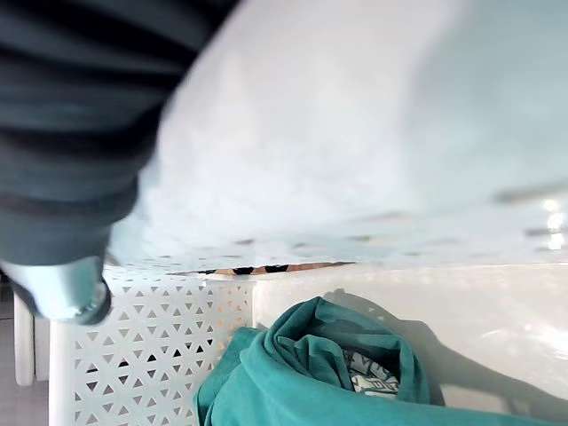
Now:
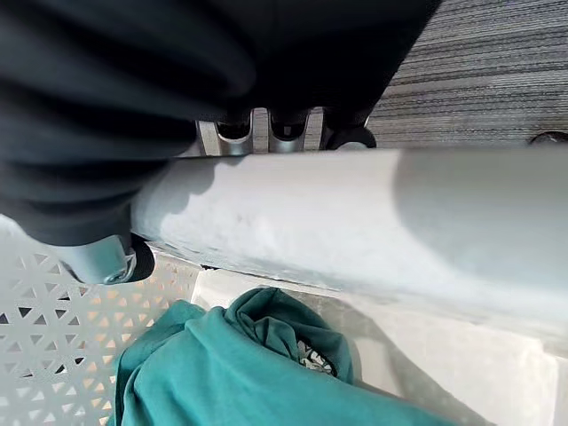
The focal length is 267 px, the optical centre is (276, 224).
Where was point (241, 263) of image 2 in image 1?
moved
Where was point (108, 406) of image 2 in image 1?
out of view
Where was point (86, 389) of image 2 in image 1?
out of view
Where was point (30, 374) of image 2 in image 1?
out of view
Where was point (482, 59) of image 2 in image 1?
out of view
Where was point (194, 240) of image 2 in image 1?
moved
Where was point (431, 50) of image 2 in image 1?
out of view
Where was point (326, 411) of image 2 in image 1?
out of view
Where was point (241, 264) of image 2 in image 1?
moved
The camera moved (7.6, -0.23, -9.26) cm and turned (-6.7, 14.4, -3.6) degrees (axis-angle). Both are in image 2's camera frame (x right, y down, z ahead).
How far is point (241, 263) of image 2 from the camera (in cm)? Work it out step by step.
Match in image 1: it moved, so can't triangulate
Depth by eye ≈ 7.7 cm
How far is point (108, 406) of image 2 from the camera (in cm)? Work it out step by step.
Match in image 1: out of view, so can't triangulate
Depth by eye ≈ 19.1 cm
